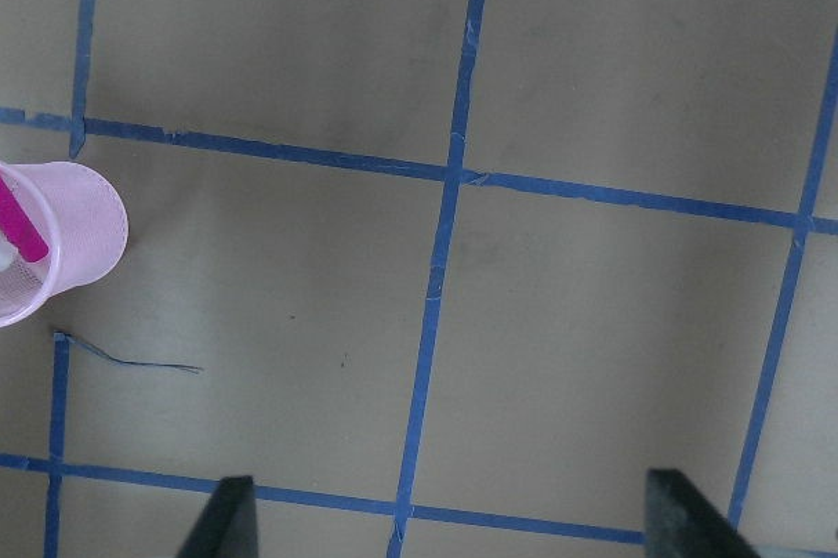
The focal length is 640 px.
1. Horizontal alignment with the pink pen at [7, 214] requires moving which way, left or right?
For the pink pen at [7, 214], it's left.
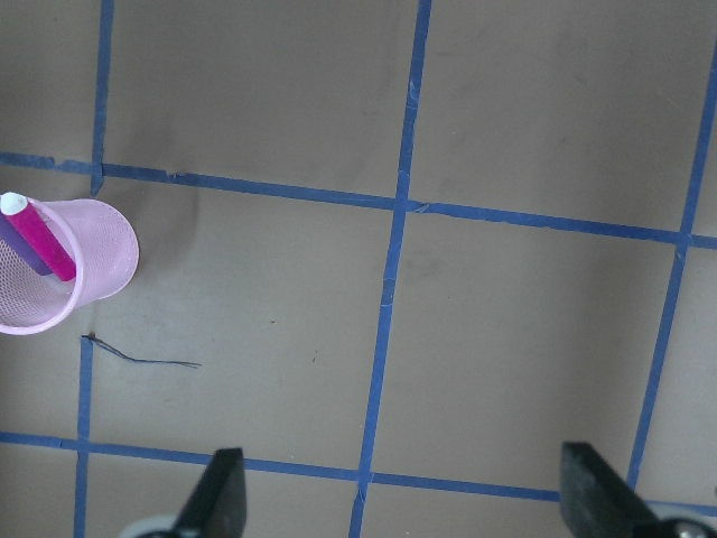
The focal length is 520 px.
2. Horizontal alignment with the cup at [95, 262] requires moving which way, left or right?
For the cup at [95, 262], it's left.
